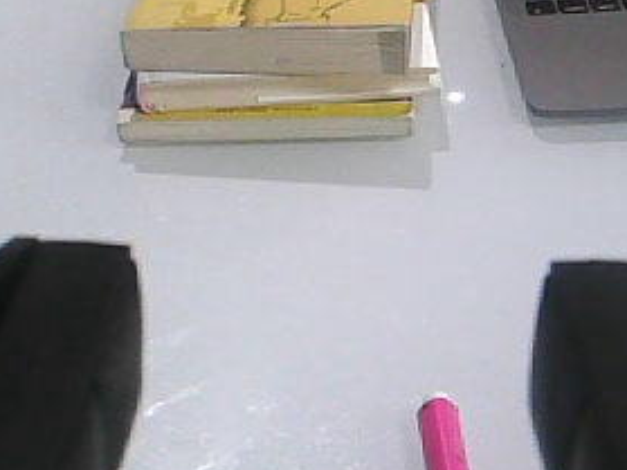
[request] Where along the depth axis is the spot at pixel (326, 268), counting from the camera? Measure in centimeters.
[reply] 50.8
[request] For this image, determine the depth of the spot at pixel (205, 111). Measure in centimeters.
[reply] 57.0
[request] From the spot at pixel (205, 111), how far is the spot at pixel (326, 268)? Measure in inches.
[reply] 4.6
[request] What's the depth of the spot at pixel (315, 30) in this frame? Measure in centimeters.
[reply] 53.5
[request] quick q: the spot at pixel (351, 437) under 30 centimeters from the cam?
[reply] No
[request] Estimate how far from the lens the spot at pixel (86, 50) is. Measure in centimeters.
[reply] 64.5
